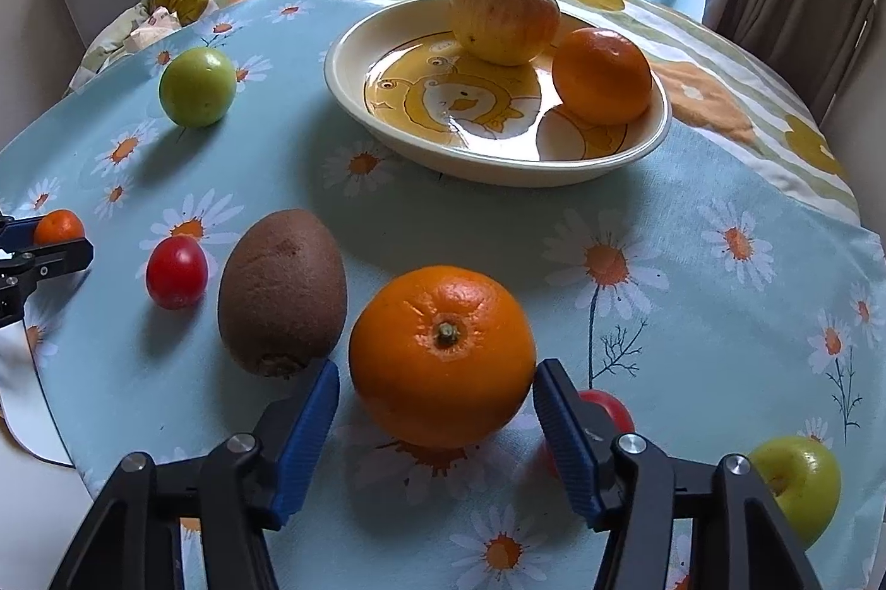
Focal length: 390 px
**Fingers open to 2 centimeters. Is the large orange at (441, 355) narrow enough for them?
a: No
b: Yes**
a

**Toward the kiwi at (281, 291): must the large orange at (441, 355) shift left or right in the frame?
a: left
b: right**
a

